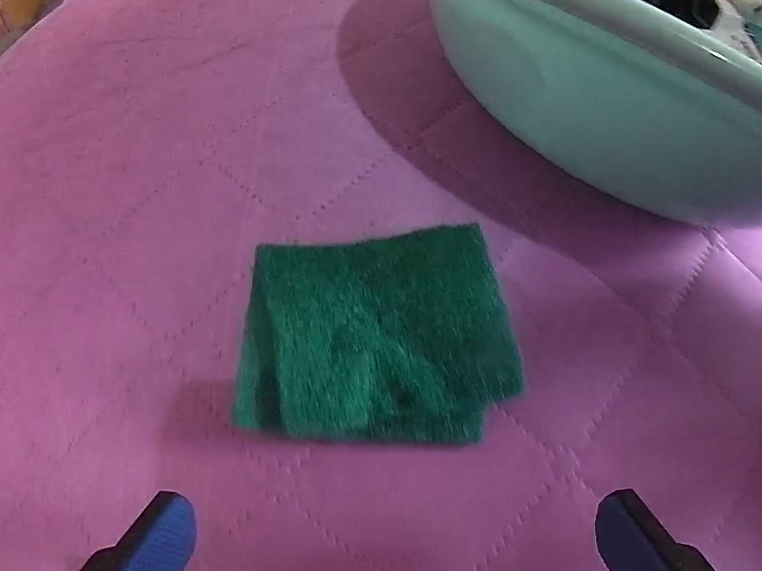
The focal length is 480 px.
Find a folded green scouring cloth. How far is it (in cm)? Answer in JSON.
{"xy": [377, 337], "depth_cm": 13.9}
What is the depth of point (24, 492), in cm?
12.8
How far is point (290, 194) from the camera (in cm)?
16.7
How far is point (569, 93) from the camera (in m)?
0.121
